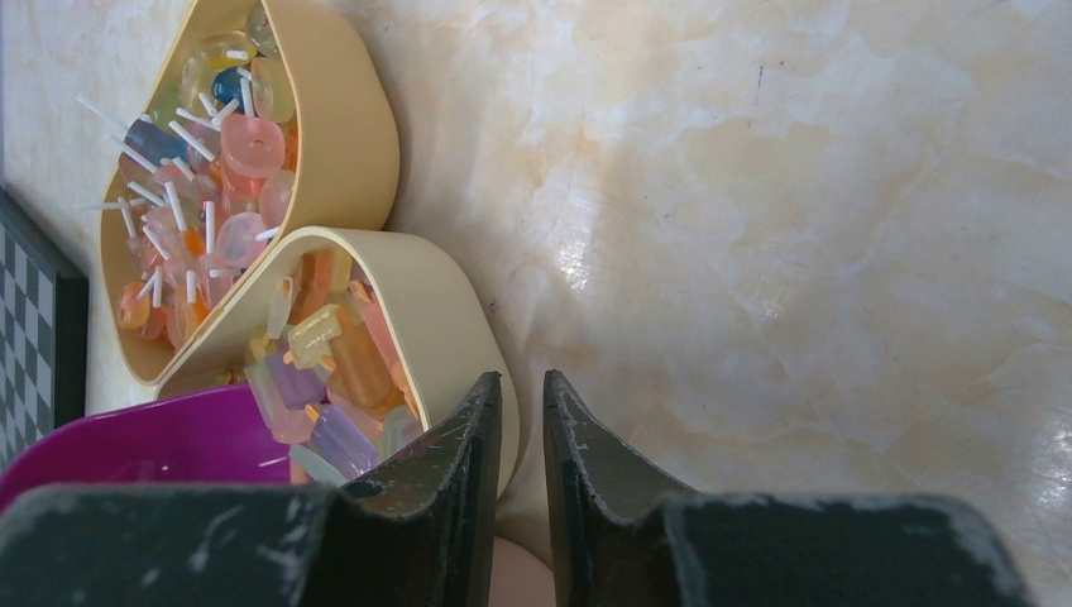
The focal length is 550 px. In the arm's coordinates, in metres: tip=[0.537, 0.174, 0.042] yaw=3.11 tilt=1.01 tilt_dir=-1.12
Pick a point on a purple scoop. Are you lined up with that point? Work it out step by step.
Purple scoop: pixel (187, 439)
Going straight down, the gripper lands at: (558, 375)
Error right in the image ≈ -0.140 m
Error up in the image ≈ -0.032 m
Image right, in the arm's axes = (cos(yaw), sin(yaw)) = (cos(3.11), sin(3.11)) = (-1.000, 0.032)
Image up, in the arm's axes = (-sin(yaw), cos(yaw)) = (-0.032, -1.000)
Move = error right × image right + error up × image up = -0.140 × (-1.000, 0.032) + (-0.032) × (-0.032, -1.000) = (0.141, 0.028) m
New position = tip + move = (0.537, 0.174) + (0.141, 0.028) = (0.678, 0.202) m
Distance to move = √(0.141² + 0.028²) = 0.144 m
Lined up (within 0.02 m)? 0.144 ≥ 0.02, so no
